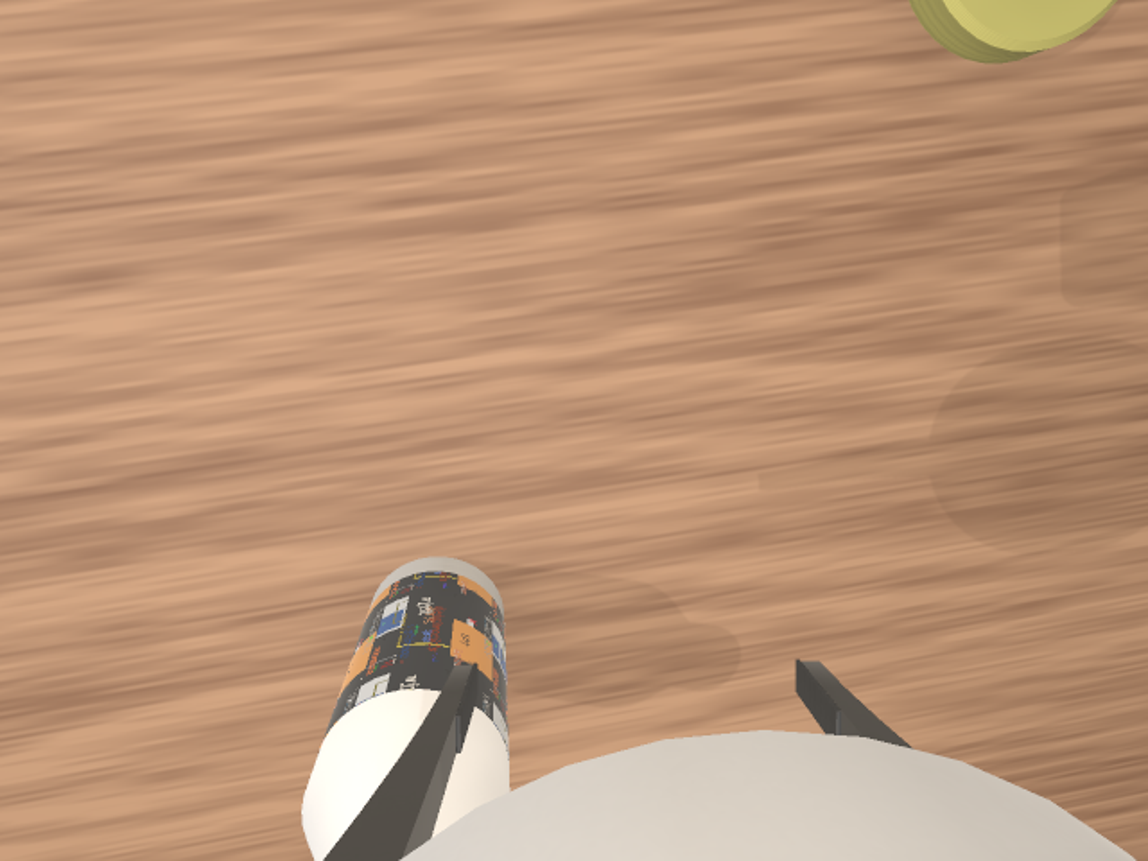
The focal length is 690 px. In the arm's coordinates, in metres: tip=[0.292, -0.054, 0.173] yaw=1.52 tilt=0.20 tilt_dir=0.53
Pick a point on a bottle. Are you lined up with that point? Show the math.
Bottle: pixel (400, 687)
Where the gripper would land: (560, 456)
Error right in the image ≈ -0.060 m
Error up in the image ≈ -0.044 m
Image right, in the arm's axes = (cos(yaw), sin(yaw)) = (cos(1.52), sin(1.52)) = (0.051, 0.999)
Image up, in the arm's axes = (-sin(yaw), cos(yaw)) = (-0.999, 0.051)
Move = error right × image right + error up × image up = -0.060 × (0.051, 0.999) + (-0.044) × (-0.999, 0.051) = (0.041, -0.062) m
Goal = tip + move = (0.292, -0.054) + (0.041, -0.062) = (0.333, -0.116) m
Distance to move = √(0.041² + (-0.062)²) = 0.074 m
Lined up (within 0.02 m)? 0.074 ≥ 0.02, so no
